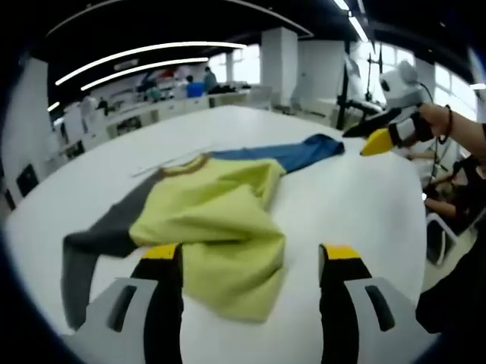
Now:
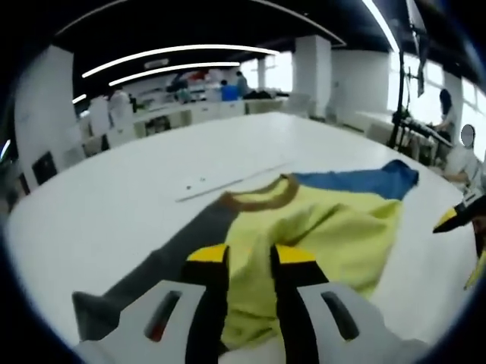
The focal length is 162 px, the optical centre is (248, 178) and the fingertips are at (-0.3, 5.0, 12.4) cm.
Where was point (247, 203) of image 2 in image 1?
[170, 172]
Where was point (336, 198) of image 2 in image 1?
[236, 165]
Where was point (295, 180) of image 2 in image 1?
[209, 155]
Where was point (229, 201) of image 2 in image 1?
[161, 172]
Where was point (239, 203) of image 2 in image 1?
[166, 173]
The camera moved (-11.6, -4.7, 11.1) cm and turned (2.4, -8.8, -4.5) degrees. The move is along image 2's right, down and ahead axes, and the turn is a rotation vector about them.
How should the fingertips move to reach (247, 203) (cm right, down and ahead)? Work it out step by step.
Same point in image 1: (170, 172)
Lens distortion: too large to triangulate
Depth by eye ≈ 23.5 cm
Right of the camera = (x - centre x) · depth / focal length = (247 - 248) · 23.5 / 162 = -0.1 cm
Down from the camera = (y - centre y) · depth / focal length = (203 - 178) · 23.5 / 162 = 3.6 cm
From the fingertips = (right, down, depth) - fingertips = (-0.1, 3.6, 23.5) - (-0.3, 5.0, 12.4) = (0.2, -1.4, 11.1) cm
If I closed now, would that point be between the fingertips? no
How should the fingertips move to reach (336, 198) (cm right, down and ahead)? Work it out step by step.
Same point in image 1: (236, 165)
Lens distortion: too large to triangulate
Depth by eye ≈ 23.4 cm
Right of the camera ≈ 14.2 cm
Down from the camera ≈ 3.3 cm
From the fingertips = (right, down, depth) - fingertips = (14.2, 3.3, 23.4) - (-0.3, 5.0, 12.4) = (14.5, -1.7, 11.0) cm
If I closed now, would that point be between the fingertips? no
